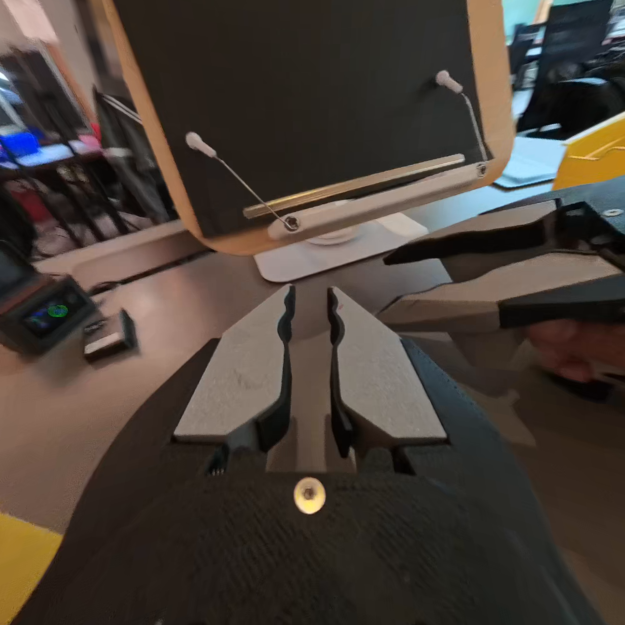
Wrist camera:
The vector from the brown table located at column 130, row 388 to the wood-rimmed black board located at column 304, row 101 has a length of 27.2 cm.
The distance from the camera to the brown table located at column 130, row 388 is 21.9 cm.
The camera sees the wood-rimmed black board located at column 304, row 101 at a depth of 20.7 cm.
